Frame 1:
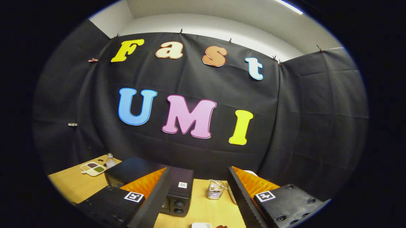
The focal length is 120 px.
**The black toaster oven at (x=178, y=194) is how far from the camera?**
10.5in

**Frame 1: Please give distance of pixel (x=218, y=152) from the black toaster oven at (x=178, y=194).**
21.7in

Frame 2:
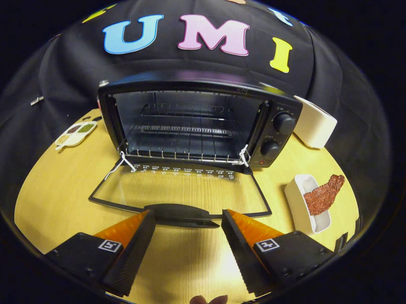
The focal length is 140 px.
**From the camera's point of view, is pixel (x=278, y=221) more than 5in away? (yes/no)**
yes

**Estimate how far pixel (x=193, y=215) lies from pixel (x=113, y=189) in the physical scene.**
6.6in

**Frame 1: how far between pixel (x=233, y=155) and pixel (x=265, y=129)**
13.7in

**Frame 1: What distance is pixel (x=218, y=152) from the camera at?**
30.9in

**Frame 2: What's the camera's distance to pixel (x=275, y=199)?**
9.5in

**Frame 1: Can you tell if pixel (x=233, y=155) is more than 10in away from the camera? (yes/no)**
yes

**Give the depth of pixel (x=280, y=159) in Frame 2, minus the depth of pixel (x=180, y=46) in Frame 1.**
-19.4in

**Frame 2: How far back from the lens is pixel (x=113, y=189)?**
8.8in

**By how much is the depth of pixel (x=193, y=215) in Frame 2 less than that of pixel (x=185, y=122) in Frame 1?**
23.2in

